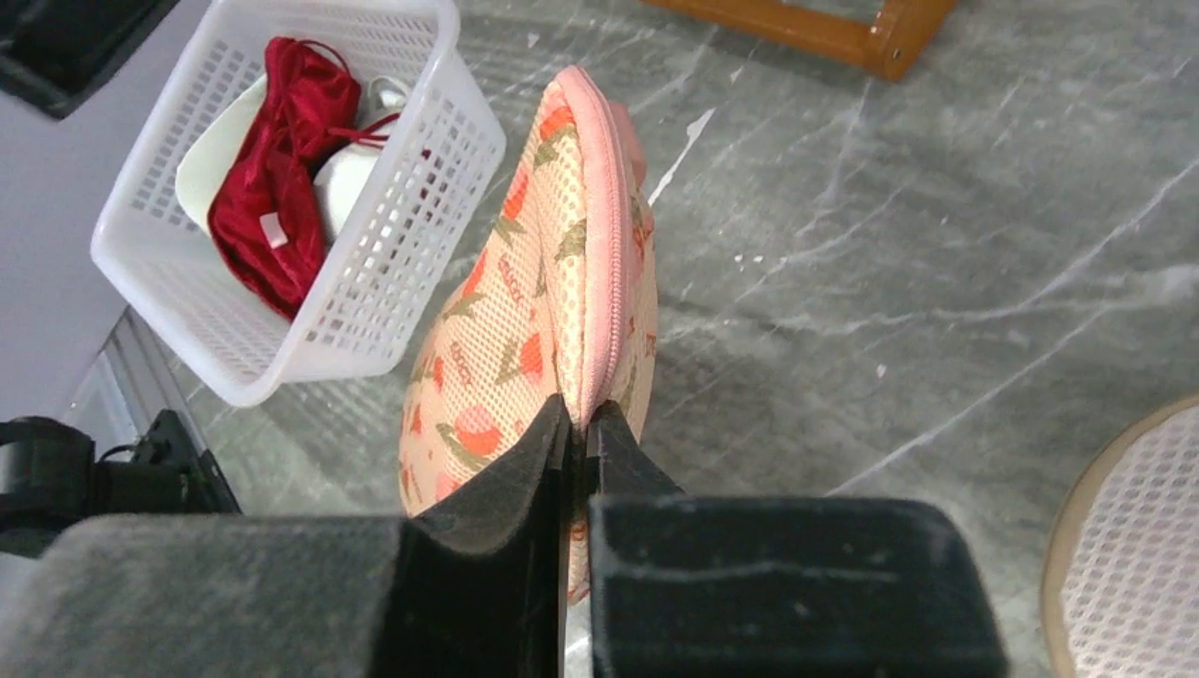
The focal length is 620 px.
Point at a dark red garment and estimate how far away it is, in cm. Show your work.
Location: (310, 106)
Edges: (248, 287), (329, 58)
Size in the image = sqrt((329 - 248)^2 + (287 - 58)^2) = 243 px
Actual size ≈ 20.3 cm
Depth = focal length * actual size / size in the image = 620 * 20.3 / 243 = 51.8 cm
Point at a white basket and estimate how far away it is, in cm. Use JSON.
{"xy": [248, 352], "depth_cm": 39.3}
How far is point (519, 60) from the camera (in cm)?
46.2
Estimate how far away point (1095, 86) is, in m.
0.264
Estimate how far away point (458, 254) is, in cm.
43.6
